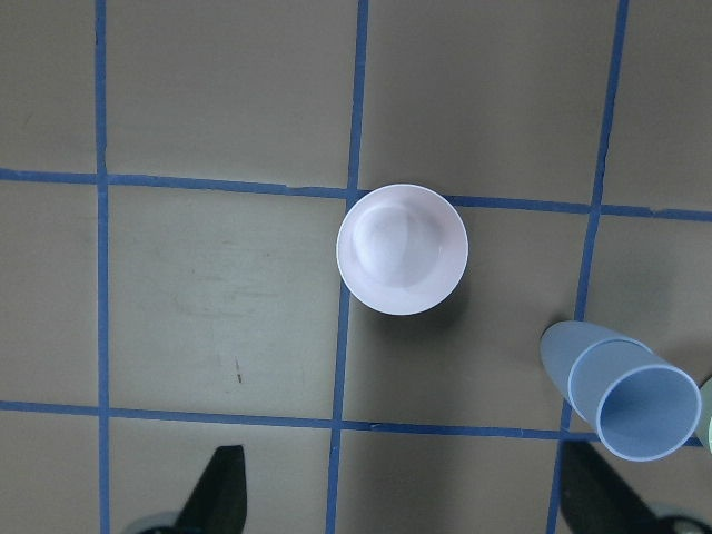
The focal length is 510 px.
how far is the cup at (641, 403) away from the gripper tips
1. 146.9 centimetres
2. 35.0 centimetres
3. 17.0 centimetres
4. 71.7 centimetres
2.
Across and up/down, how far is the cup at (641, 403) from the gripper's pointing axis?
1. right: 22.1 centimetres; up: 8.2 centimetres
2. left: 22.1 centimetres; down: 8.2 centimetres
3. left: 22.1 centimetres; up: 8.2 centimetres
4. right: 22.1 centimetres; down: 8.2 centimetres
4.
